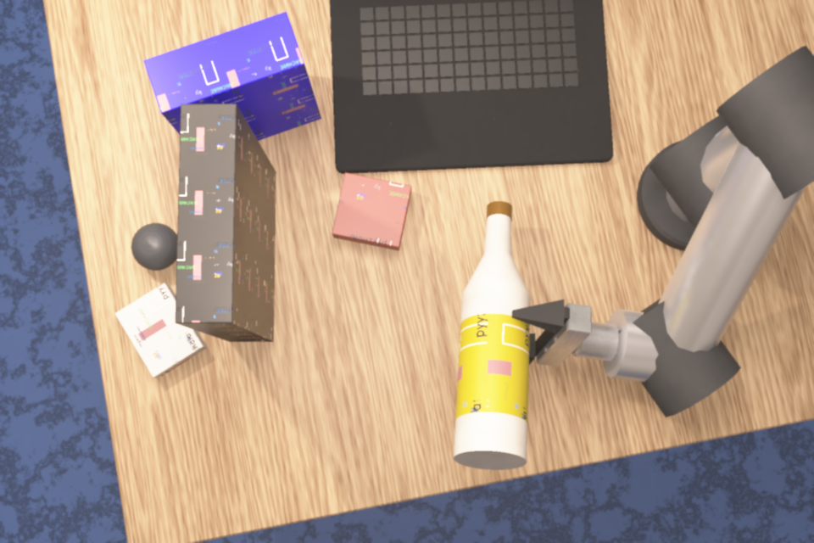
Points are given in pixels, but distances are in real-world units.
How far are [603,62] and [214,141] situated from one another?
1.736 feet

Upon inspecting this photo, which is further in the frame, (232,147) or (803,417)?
(803,417)

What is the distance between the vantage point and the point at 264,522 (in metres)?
1.185

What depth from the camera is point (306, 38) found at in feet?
4.138

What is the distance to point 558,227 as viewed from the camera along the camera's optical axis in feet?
4.032

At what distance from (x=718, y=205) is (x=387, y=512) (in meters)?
1.082

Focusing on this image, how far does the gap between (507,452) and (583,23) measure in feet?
1.808

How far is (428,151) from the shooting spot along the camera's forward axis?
123.0 cm

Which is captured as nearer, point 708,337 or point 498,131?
point 708,337

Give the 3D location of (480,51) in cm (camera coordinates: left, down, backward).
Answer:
(-9.0, -27.0, -124.5)

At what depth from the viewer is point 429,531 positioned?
1.903 meters

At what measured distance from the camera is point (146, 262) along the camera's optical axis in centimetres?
117.9

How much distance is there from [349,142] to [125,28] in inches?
12.57

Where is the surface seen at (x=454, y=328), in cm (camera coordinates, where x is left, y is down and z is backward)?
(-5.6, 6.9, -121.4)

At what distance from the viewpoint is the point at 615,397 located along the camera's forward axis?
3.944 feet

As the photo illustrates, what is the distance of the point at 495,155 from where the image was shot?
1.229 m
